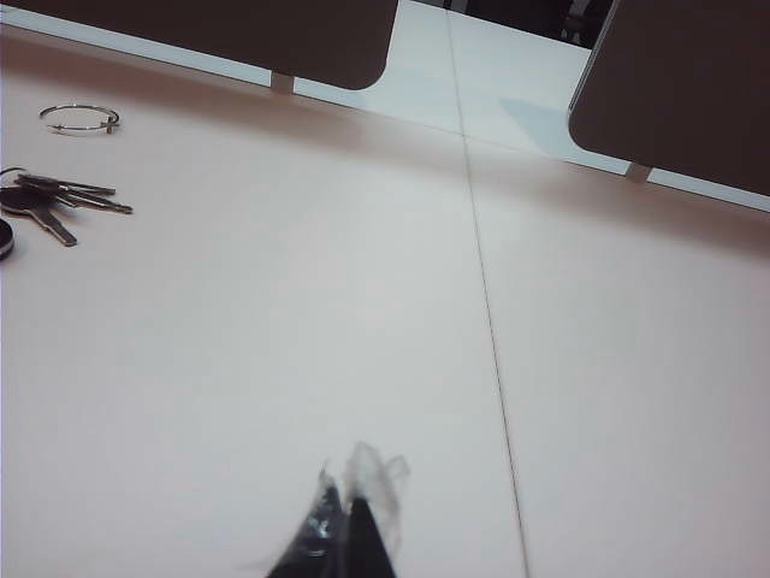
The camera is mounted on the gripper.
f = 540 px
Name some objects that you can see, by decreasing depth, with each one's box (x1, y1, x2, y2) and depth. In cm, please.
1. dark desk divider panel: [569, 0, 770, 195], 54.3 cm
2. dark desk divider panel: [10, 0, 397, 89], 53.4 cm
3. silver ring bracelet: [38, 104, 119, 134], 44.3 cm
4. metal key: [0, 187, 77, 247], 32.8 cm
5. black round object: [0, 219, 13, 260], 29.4 cm

